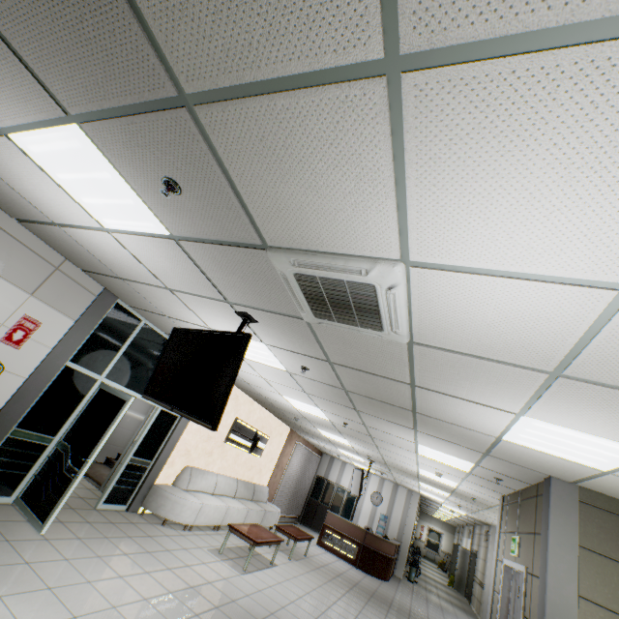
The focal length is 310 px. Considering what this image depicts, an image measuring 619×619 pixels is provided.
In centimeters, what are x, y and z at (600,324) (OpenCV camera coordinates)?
(155, 8, 166)

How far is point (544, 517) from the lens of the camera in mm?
4098

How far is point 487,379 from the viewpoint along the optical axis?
262 cm

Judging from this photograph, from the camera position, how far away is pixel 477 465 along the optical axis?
17.6 feet

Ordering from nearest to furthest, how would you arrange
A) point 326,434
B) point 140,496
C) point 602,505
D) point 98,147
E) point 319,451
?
point 98,147, point 602,505, point 140,496, point 326,434, point 319,451

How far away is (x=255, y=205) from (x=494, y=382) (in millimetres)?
2389

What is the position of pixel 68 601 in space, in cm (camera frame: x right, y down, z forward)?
(-253, 306, 325)

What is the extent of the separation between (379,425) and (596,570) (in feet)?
10.0

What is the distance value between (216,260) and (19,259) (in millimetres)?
3399

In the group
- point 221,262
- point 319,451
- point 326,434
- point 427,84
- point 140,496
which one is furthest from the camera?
point 319,451

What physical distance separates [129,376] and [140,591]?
3316mm

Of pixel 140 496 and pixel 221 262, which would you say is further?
pixel 140 496

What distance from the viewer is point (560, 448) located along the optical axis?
10.7 ft

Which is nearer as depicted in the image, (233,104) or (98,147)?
(233,104)

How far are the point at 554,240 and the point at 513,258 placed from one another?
187mm

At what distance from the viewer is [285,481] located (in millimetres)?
12703

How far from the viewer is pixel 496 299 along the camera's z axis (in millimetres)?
1785

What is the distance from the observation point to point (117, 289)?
4.98 metres

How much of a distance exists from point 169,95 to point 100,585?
522 centimetres

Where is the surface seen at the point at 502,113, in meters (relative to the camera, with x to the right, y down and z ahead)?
(0.65, -0.66, 1.04)

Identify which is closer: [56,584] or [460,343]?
[460,343]

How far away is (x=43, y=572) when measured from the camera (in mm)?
3496

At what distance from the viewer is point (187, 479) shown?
7391mm
